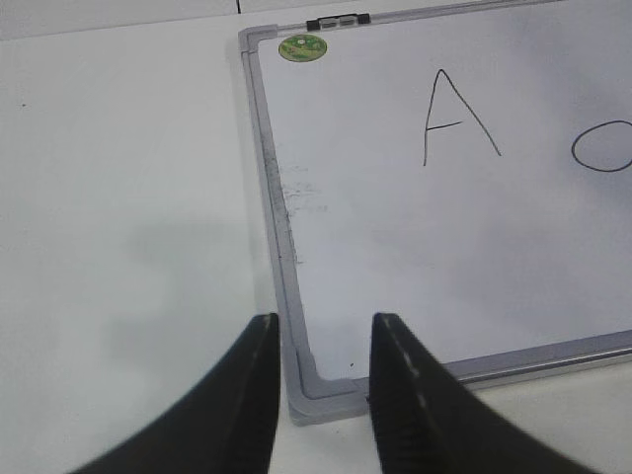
- What is the depth value of the spot at pixel x=589, y=194 (millimeters)? Tell me briefly.
- About 399 mm from the camera.
- How far back from the lens is the spot at pixel x=133, y=123 (millimeters)? Tell me briefly.
- The spot at pixel x=133, y=123 sits about 481 mm away.
- How far back is the spot at pixel x=320, y=438 relative to the spot at pixel x=254, y=380, as seen by the camera (millimeters)? Tell me briefly.
- I'd say 206 mm.
- How far from the camera would you say the spot at pixel x=192, y=405 is (millimeters)? Tell me briefly.
- It's 78 mm away.
- Please compute the straight-line distance between the spot at pixel x=193, y=185 and the spot at pixel x=589, y=194. Use millimeters. Tell me briefly.
- Roughly 331 mm.
- I'd like the distance from the camera to the spot at pixel x=193, y=185. Use millimeters. Tell me briefly.
- The camera is 426 mm from the spot at pixel x=193, y=185.
